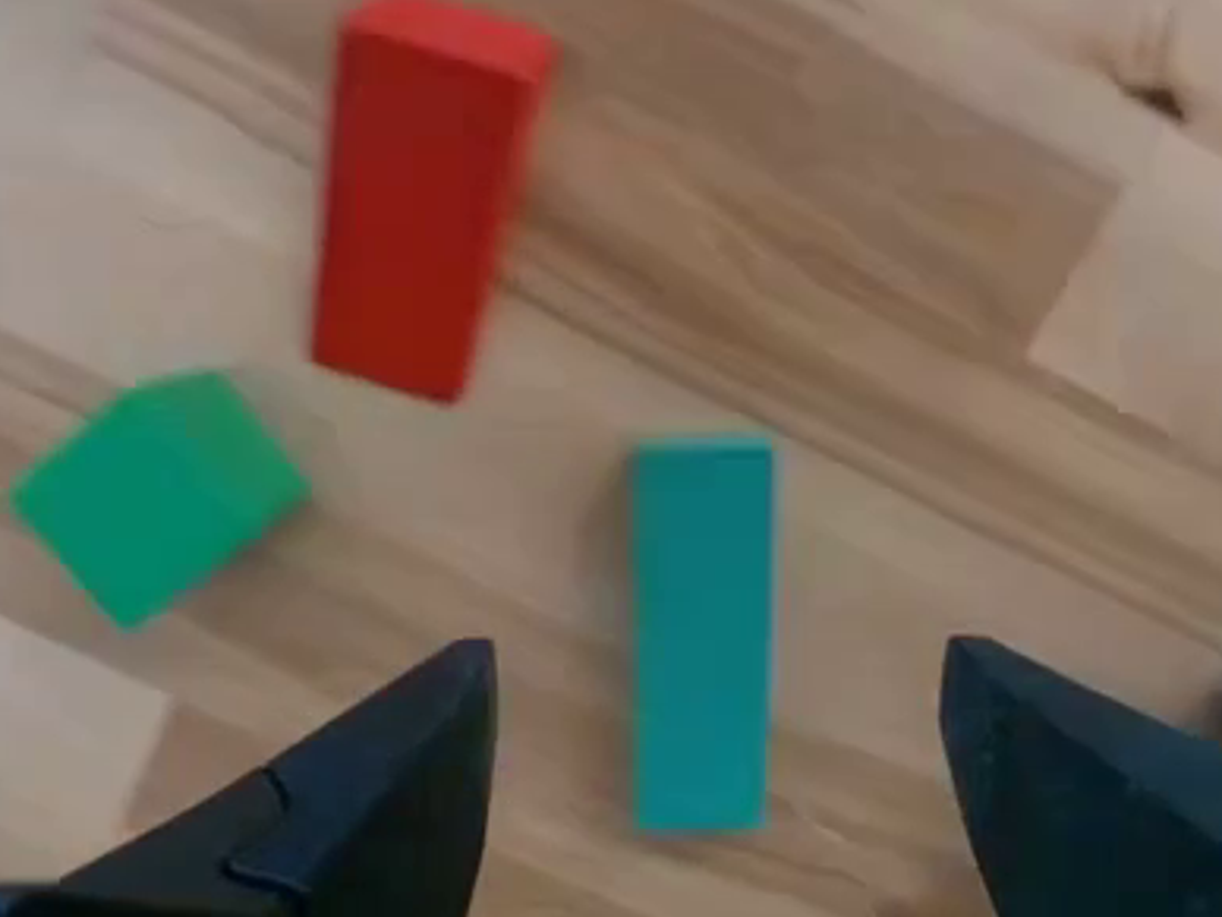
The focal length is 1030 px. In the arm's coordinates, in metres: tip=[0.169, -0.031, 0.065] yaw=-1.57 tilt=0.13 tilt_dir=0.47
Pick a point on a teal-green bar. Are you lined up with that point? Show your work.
Teal-green bar: at (703, 675)
Going straight down, the gripper lands at: (720, 511)
Gap right in the picture: about -0.003 m
Gap up in the picture: about -0.031 m
Picture right, in the arm's axes = (cos(yaw), sin(yaw)) = (cos(-1.57), sin(-1.57)) = (0.001, -1.000)
Picture up, in the arm's axes = (-sin(yaw), cos(yaw)) = (1.000, 0.001)
Move = gap right * picture right + gap up * picture up = -0.003 * (0.001, -1.000) + (-0.031) * (1.000, 0.001) = (-0.031, 0.003) m
Target = tip + move = (0.169, -0.031) + (-0.031, 0.003) = (0.138, -0.028) m
Distance to move = sqrt((-0.031)^2 + 0.003^2) = 0.031 m
Lined up (within 0.02 m)? 0.031 >= 0.02, so no
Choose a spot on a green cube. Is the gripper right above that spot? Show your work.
Green cube: at (162, 493)
Going straight down, the gripper lands at: (720, 511)
Gap right in the picture: about -0.090 m
Gap up in the picture: about 0.007 m
Picture right, in the arm's axes = (cos(yaw), sin(yaw)) = (cos(-1.57), sin(-1.57)) = (0.001, -1.000)
Picture up, in the arm's axes = (-sin(yaw), cos(yaw)) = (1.000, 0.001)
Move = gap right * picture right + gap up * picture up = -0.090 * (0.001, -1.000) + 0.007 * (1.000, 0.001) = (0.007, 0.090) m
Target = tip + move = (0.169, -0.031) + (0.007, 0.090) = (0.176, 0.059) m
Distance to move = sqrt(0.007^2 + 0.090^2) = 0.090 m
Lined up (within 0.02 m)? 0.090 >= 0.02, so no
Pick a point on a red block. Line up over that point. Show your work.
Red block: at (420, 193)
Going straight down, the gripper lands at: (720, 511)
Gap right in the picture: about -0.050 m
Gap up in the picture: about 0.053 m
Picture right, in the arm's axes = (cos(yaw), sin(yaw)) = (cos(-1.57), sin(-1.57)) = (0.001, -1.000)
Picture up, in the arm's axes = (-sin(yaw), cos(yaw)) = (1.000, 0.001)
Move = gap right * picture right + gap up * picture up = -0.050 * (0.001, -1.000) + 0.053 * (1.000, 0.001) = (0.053, 0.050) m
Target = tip + move = (0.169, -0.031) + (0.053, 0.050) = (0.222, 0.019) m
Distance to move = sqrt(0.053^2 + 0.050^2) = 0.073 m
Already lined up (within 0.02 m)? 0.073 >= 0.02, so no
